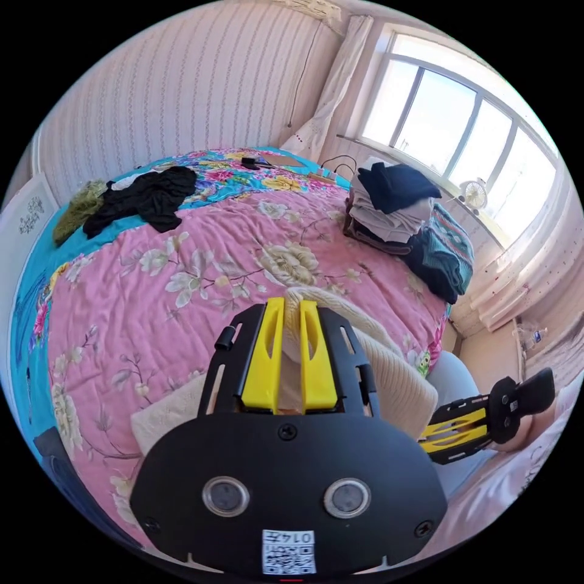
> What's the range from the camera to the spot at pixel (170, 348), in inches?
Around 12 inches.
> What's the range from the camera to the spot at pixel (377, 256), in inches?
Around 26 inches.
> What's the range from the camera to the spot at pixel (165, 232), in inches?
Around 19 inches.
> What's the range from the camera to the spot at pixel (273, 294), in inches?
Around 18 inches.
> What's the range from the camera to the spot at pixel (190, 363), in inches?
Around 12 inches.
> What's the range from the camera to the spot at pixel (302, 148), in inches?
Around 65 inches.
